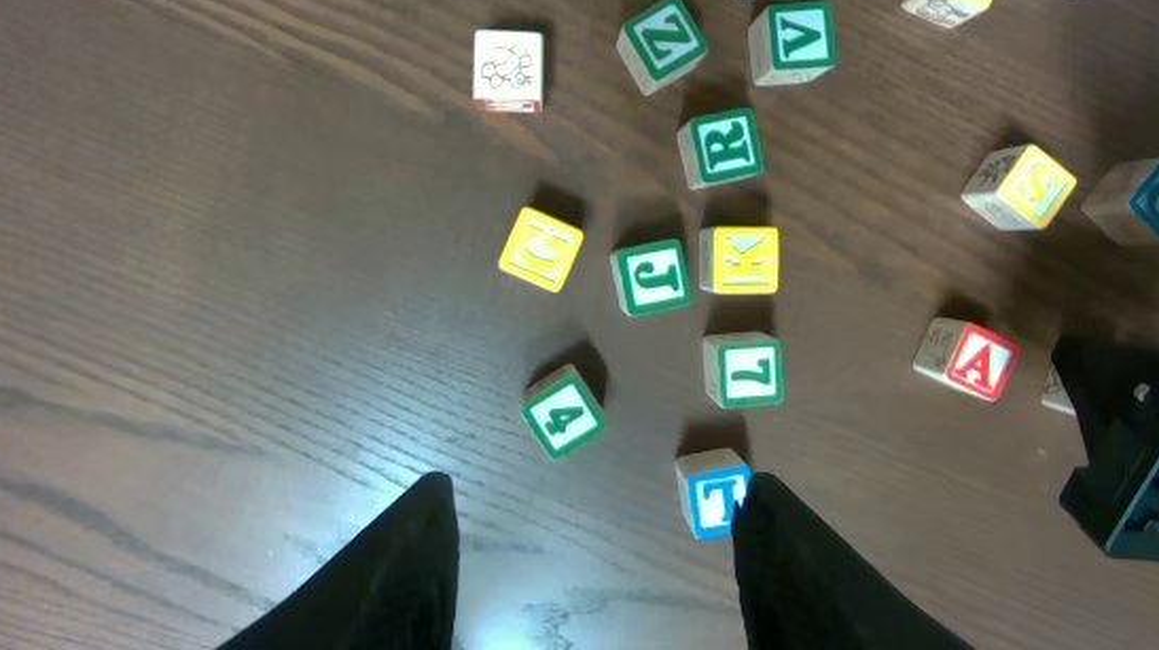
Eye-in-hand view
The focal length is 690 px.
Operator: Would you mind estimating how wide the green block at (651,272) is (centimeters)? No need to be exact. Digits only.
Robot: 3
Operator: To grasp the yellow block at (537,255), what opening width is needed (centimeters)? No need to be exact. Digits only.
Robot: 3
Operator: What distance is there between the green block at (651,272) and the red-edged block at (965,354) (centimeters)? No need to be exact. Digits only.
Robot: 15
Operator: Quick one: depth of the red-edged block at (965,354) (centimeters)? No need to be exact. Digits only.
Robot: 32
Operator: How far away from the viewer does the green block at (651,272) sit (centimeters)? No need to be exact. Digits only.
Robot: 31
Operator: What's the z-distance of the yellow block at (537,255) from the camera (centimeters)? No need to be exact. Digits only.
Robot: 31
